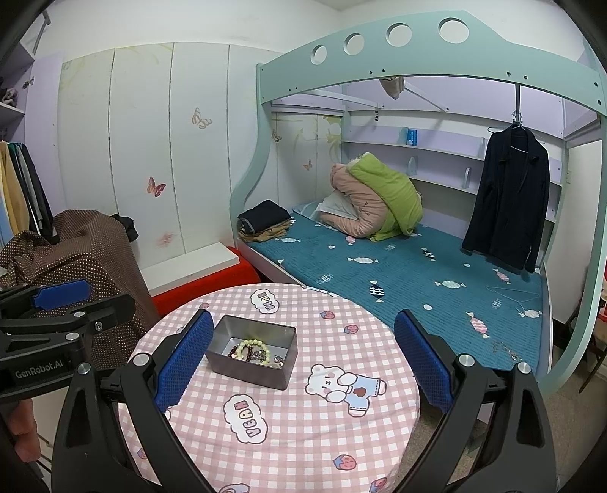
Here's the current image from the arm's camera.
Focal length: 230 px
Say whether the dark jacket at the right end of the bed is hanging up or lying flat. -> The dark jacket is hanging up.
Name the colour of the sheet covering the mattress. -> Teal blue
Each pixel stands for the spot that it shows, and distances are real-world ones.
What's the as-the-crow-flies distance from pixel (210,405) to pixel (231,65)? Tell me briefly. -> The distance is about 1.77 m.
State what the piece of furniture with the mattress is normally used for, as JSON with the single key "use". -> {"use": "sleeping"}
How far away does the tin seen at (247,374) sit from the point where this was shot? Tell me briefly. -> Estimated at 0.34 m.
